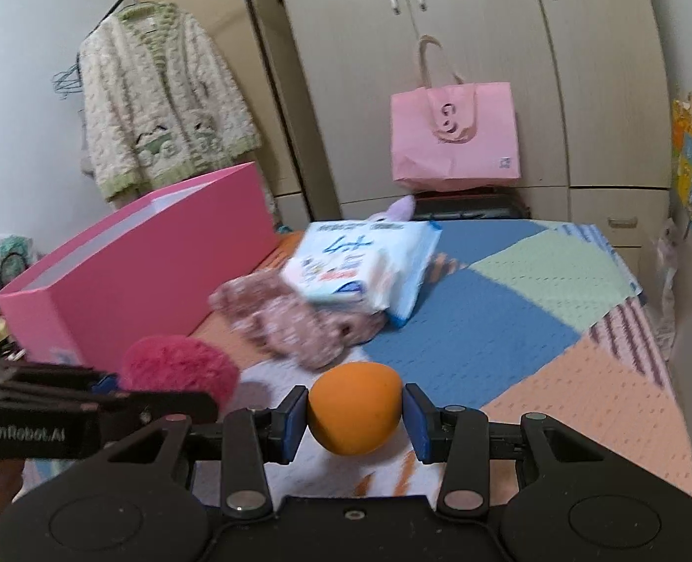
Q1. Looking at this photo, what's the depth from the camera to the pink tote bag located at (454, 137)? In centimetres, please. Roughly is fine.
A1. 81

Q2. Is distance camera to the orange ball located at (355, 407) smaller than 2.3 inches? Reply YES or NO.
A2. NO

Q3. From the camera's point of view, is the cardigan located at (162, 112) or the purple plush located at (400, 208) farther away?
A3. cardigan

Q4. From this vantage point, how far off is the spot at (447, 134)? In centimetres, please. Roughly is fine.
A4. 82

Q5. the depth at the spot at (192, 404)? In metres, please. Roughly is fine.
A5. 0.14

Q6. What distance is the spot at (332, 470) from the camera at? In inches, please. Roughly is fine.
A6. 6

